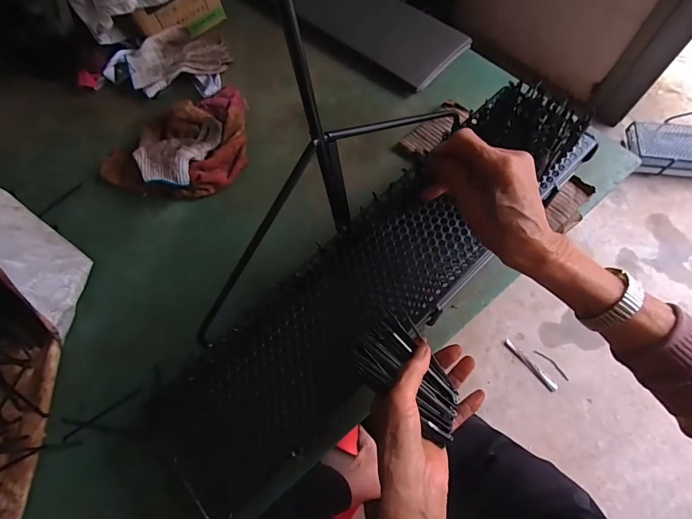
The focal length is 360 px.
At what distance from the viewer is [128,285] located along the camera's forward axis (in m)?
0.503

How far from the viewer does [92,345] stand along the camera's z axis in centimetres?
48.5

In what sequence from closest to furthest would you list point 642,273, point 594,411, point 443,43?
point 443,43 → point 594,411 → point 642,273

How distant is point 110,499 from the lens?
42.6 centimetres

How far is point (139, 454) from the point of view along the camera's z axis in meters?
0.430

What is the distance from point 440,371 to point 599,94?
1.361 metres

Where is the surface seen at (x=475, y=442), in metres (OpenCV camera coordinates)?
(0.166, 0.235, 0.458)

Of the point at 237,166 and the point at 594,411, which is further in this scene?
the point at 594,411

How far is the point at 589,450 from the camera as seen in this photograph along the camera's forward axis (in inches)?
36.68

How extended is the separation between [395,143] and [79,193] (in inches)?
21.41

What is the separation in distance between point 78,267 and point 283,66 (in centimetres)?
47.9

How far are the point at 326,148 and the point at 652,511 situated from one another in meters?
1.161

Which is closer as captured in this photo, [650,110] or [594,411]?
[594,411]

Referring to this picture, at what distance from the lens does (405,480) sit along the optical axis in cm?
27.3

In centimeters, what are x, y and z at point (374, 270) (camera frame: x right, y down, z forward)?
(3.4, 1.2, 42.0)

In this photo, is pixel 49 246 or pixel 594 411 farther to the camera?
pixel 594 411

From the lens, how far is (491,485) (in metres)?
0.423

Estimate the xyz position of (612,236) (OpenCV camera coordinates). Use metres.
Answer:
(0.860, -0.074, 1.154)

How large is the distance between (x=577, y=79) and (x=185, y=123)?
1.346 meters

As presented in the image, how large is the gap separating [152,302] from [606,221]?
52.10 inches

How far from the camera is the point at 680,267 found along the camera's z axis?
3.635ft

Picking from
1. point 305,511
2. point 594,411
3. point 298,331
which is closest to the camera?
point 298,331

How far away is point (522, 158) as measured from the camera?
28.9 centimetres
